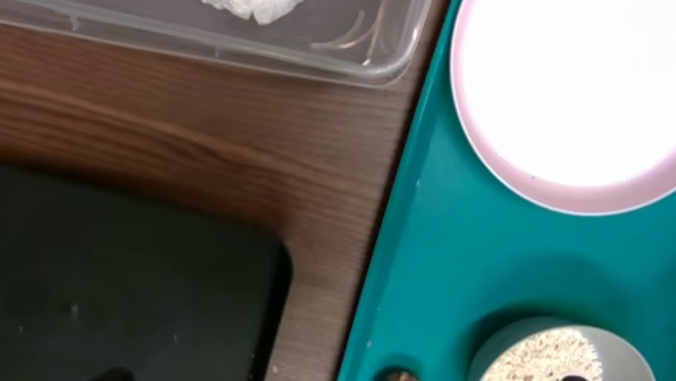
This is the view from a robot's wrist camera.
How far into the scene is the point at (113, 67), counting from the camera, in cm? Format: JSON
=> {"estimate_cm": 32.0}
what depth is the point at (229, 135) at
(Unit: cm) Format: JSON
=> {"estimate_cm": 32.9}
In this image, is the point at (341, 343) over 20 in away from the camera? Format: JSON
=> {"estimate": false}
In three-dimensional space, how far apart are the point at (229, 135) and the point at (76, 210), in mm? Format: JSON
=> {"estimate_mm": 108}
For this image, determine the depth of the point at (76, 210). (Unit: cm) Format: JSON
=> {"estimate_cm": 33.0}
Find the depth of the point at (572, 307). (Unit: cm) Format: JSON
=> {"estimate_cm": 34.9}
